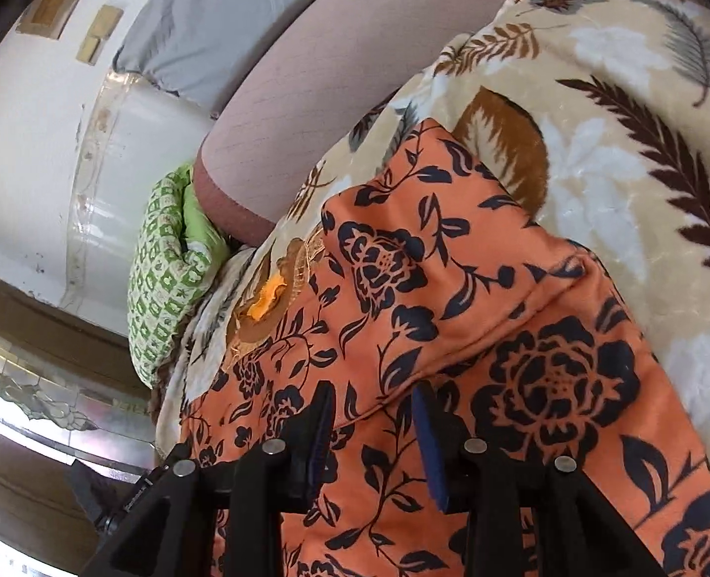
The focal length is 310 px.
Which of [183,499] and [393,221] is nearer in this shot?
[183,499]

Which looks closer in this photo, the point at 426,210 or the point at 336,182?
the point at 426,210

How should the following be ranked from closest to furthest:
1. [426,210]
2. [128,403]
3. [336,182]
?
[426,210] < [336,182] < [128,403]

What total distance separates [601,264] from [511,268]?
0.047 metres

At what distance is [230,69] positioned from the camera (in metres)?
0.447

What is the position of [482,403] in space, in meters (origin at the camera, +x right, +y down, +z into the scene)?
(0.060, 0.054, 0.127)

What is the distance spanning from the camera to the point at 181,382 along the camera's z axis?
1.855 feet

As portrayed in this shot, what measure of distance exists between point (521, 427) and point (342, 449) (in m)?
0.121

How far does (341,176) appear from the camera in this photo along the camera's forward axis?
37.3 centimetres

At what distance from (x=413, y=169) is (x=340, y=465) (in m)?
0.217

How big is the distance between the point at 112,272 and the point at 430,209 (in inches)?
48.09

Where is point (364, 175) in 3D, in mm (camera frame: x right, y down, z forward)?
(10, -124, 319)

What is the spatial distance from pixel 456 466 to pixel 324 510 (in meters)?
0.159

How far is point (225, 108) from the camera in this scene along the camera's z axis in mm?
492

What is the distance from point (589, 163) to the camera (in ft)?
0.431

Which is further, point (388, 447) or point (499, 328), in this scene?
point (388, 447)

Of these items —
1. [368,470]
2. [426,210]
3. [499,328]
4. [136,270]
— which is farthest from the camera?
[136,270]

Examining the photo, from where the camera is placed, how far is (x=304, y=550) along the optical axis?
0.159m

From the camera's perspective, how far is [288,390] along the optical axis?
23.7 cm

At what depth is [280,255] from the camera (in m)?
0.413

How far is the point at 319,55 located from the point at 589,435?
53.1 cm

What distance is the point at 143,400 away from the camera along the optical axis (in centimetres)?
95.6

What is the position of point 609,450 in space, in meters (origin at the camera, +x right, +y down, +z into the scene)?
(0.096, 0.059, 0.072)
